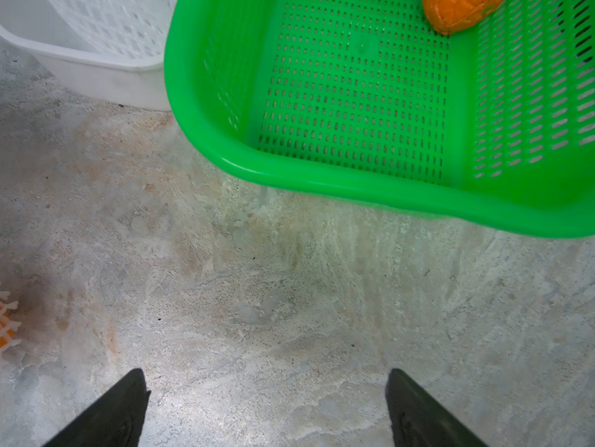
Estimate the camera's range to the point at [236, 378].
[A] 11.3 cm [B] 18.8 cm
B
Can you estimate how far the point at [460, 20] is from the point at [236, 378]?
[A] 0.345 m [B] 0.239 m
A
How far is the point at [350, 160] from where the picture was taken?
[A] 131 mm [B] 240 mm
B
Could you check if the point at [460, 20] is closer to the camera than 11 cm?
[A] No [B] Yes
A
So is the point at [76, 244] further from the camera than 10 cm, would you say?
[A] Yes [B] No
A
